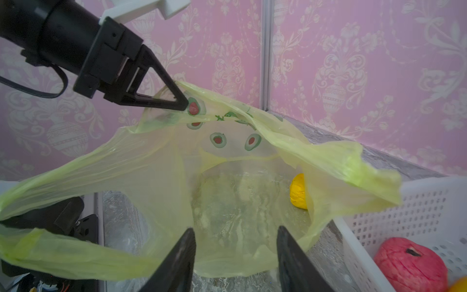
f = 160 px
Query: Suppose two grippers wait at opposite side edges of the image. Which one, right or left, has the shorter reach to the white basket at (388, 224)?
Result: Right
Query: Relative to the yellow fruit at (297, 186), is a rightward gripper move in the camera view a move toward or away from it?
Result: Toward
